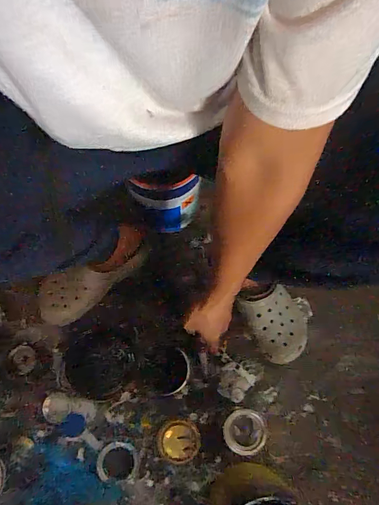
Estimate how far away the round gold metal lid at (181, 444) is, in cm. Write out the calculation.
Endpoints: (178, 419), (178, 464)
Actual span ≈ 7.6 cm
Span in the image = 464 − 419 = 45 px
Focal length ≈ 340 px
Depth = focal length × actual span ÷ span in the image = 340 × 7.6 ÷ 45 = 57.4 cm
